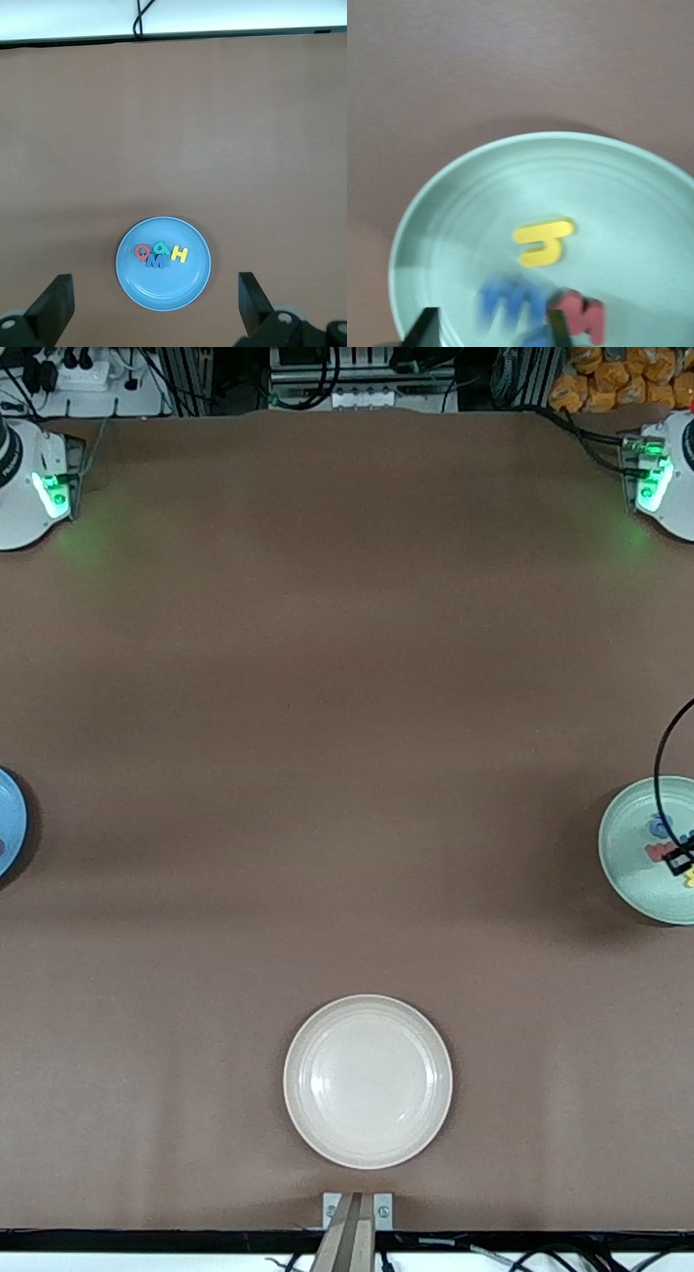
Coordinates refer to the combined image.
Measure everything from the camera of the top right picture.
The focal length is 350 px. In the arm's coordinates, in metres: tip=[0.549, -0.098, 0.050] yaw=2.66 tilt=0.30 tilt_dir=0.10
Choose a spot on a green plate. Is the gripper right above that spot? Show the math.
Green plate: at (690, 221)
Going straight down, the gripper lands at: (516, 291)
Offset right in the image ~ 0.090 m
Offset up in the image ~ 0.050 m
Image right, in the arm's axes = (cos(yaw), sin(yaw)) = (cos(2.66), sin(2.66)) = (-0.886, 0.463)
Image up, in the arm's axes = (-sin(yaw), cos(yaw)) = (-0.463, -0.886)
Move = offset right * image right + offset up * image up = 0.090 * (-0.886, 0.463) + 0.050 * (-0.463, -0.886) = (-0.103, -0.003) m
Goal = tip + move = (0.549, -0.098) + (-0.103, -0.003) = (0.446, -0.101) m
Length of the move = sqrt((-0.103)**2 + (-0.003)**2) = 0.103 m
Lined up (within 0.02 m)? 0.103 >= 0.02, so no
